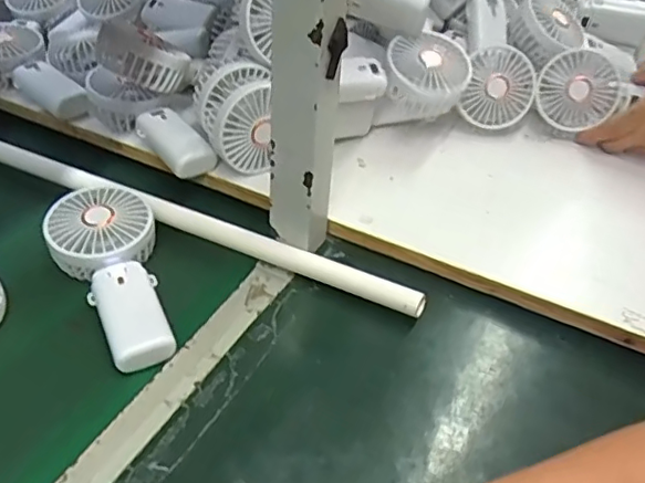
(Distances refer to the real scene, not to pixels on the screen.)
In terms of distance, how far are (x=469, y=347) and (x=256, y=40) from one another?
0.34 metres

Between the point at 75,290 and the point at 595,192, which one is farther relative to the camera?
the point at 595,192

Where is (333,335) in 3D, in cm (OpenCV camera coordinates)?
(0.9, 7.4, 48.6)

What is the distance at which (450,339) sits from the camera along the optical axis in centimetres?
49.2

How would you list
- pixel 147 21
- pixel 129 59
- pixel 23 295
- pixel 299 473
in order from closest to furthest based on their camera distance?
pixel 299 473
pixel 23 295
pixel 129 59
pixel 147 21

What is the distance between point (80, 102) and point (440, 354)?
436mm

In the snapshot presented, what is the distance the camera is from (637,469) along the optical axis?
0.32 meters

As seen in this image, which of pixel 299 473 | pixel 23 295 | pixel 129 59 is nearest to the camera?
pixel 299 473

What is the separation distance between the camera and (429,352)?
18.89 inches

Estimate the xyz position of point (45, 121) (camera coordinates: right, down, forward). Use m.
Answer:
(-0.296, -0.129, 0.663)

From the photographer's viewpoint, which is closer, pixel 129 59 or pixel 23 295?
pixel 23 295

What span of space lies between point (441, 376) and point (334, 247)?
15.7 cm

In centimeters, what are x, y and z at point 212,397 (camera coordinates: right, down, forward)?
(-7.6, 10.8, 43.0)

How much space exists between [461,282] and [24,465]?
1.173ft

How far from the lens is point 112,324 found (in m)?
0.46

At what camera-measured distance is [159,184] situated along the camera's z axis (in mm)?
599

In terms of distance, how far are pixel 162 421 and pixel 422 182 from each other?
33.5 cm

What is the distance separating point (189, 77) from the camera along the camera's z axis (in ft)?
2.16

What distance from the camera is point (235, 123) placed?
560 millimetres

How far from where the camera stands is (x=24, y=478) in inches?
15.55

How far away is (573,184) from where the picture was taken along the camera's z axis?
650 millimetres

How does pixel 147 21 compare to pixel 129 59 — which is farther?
pixel 147 21

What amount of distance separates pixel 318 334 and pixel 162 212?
0.620 feet
